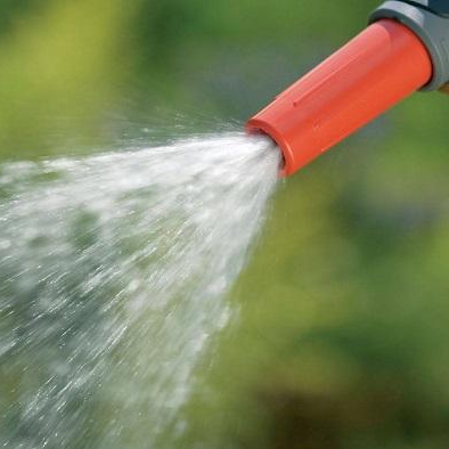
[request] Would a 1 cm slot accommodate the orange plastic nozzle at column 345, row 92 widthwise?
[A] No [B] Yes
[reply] A
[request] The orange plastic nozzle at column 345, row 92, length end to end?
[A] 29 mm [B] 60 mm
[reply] B
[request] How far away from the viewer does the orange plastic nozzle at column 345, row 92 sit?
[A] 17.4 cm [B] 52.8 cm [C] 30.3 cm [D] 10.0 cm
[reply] B
